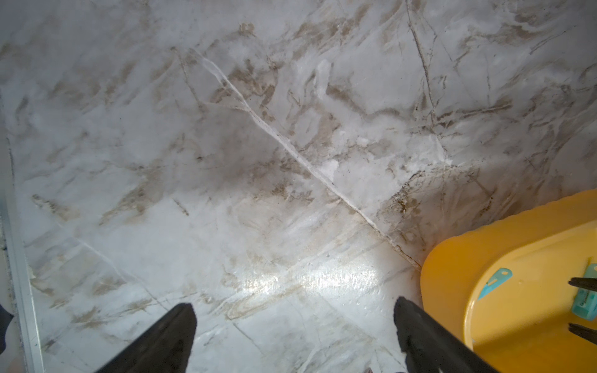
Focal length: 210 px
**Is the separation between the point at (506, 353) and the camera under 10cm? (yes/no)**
no

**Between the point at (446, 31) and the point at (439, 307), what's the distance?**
22.1cm

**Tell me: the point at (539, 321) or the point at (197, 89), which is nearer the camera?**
the point at (197, 89)

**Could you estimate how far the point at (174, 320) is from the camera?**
8.1cm

